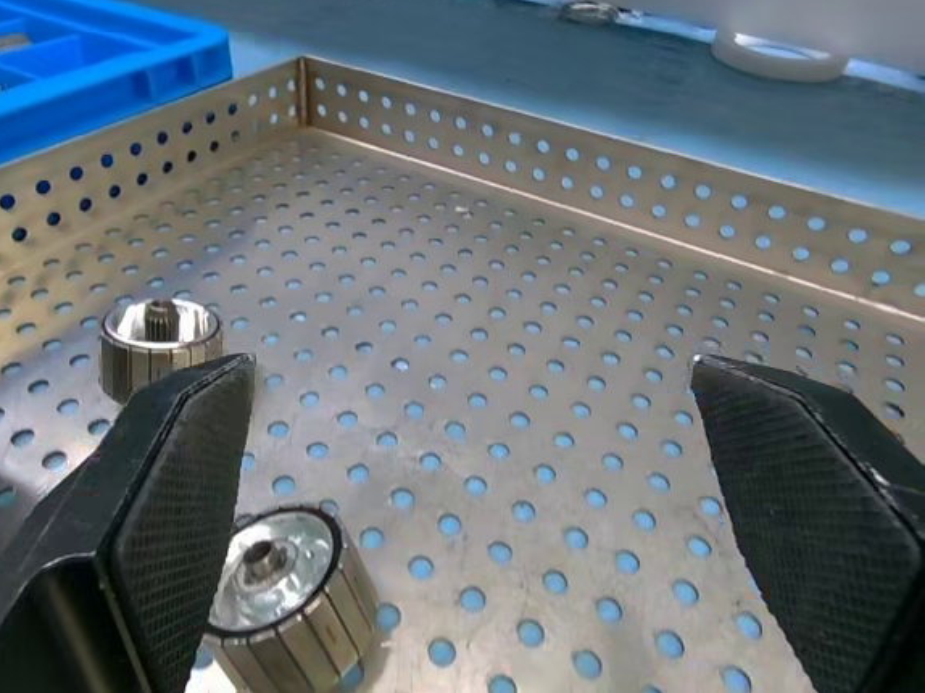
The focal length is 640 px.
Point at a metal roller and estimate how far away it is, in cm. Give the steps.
Location: (153, 339)
Edges: (100, 365), (210, 311)
Apparent size = sqrt((210 - 100)**2 + (365 - 311)**2) = 123 px
Physical size ~ 3.3 cm
Distance from the camera = focal length * physical size / apparent size = 640 * 3.3 / 123 = 17.2 cm
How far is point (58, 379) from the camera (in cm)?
20.4
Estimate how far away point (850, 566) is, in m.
0.07
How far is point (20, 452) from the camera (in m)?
0.18
